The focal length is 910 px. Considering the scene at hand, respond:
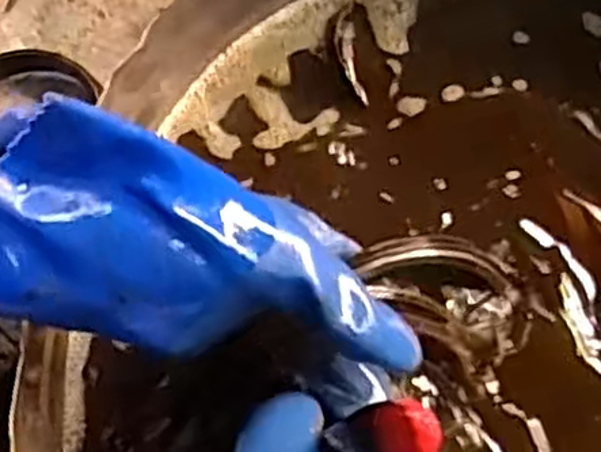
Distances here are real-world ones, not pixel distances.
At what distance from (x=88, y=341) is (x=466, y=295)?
192 mm

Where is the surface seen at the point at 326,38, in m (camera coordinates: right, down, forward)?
(0.015, -0.113, 0.546)

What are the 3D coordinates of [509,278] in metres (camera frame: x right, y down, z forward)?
(0.105, 0.025, 0.491)

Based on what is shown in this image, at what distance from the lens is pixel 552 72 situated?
54.2 cm

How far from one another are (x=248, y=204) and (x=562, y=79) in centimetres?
24.9

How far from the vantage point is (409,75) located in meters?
0.54

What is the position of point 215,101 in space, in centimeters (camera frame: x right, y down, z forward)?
(-5.0, -7.3, 52.6)

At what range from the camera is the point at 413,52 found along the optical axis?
0.54 metres

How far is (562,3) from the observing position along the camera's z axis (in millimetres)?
563

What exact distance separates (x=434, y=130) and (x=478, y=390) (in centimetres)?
14.3

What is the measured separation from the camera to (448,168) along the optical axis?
20.16 inches

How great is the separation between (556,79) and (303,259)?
0.790 ft

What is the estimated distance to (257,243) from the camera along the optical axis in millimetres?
368

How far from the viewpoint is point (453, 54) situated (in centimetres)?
54.4

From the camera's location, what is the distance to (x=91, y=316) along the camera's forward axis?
0.36m

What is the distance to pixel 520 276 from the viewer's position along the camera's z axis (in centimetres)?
49.3
